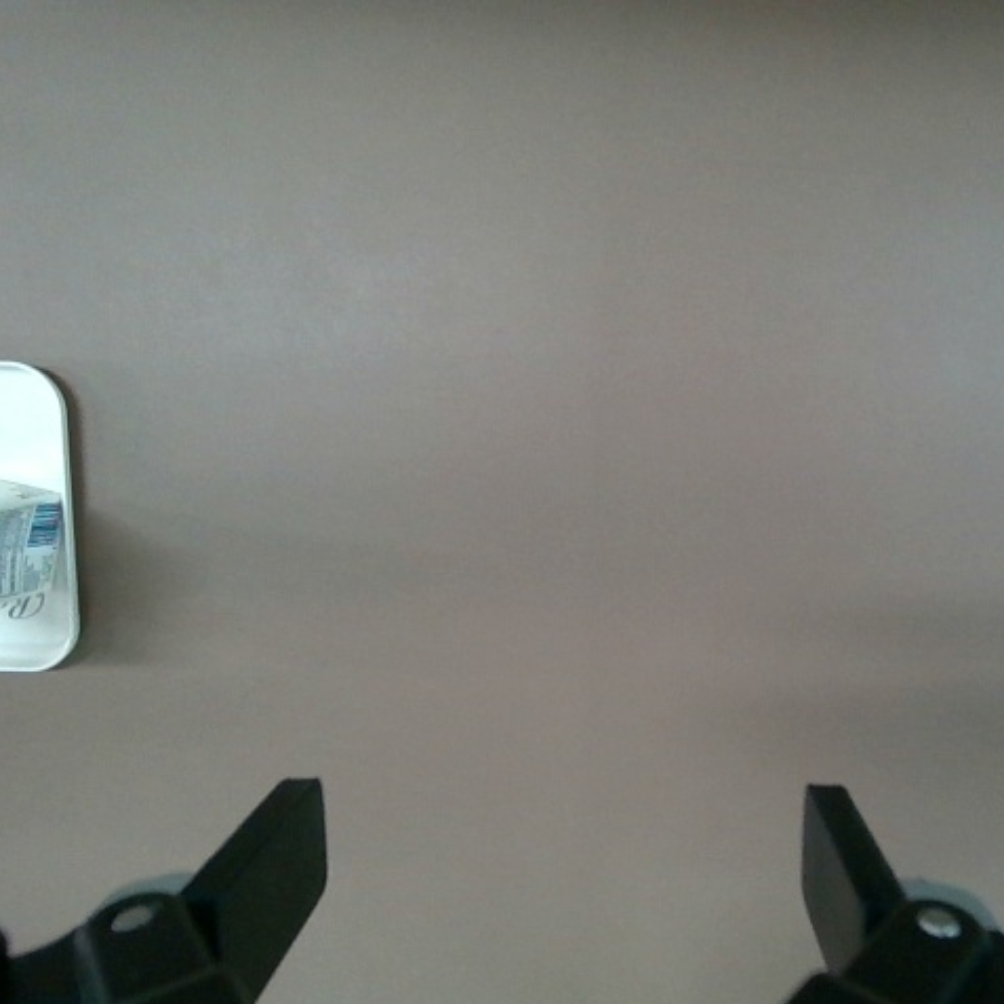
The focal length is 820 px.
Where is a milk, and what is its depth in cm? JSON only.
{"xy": [1, 548], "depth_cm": 52.9}
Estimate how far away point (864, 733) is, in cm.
59.4
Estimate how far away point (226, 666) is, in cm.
59.3
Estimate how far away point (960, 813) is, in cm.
60.0
